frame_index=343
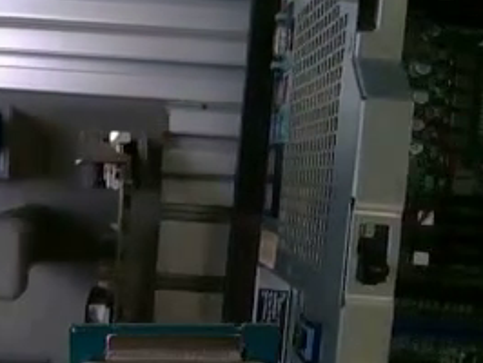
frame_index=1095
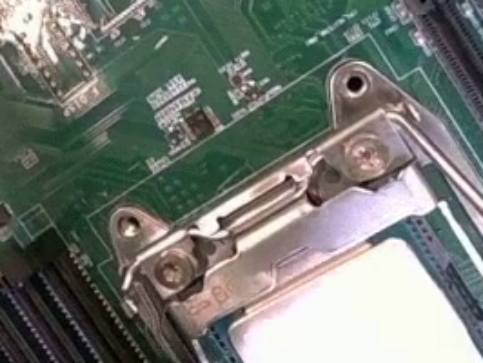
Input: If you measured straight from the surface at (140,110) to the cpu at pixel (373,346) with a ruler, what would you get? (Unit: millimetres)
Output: 69
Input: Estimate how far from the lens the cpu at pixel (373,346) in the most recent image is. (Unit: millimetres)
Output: 152
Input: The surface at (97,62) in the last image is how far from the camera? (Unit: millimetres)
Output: 153
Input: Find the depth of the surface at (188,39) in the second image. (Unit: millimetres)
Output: 150
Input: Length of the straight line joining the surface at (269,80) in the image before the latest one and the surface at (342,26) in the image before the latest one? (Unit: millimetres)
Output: 114
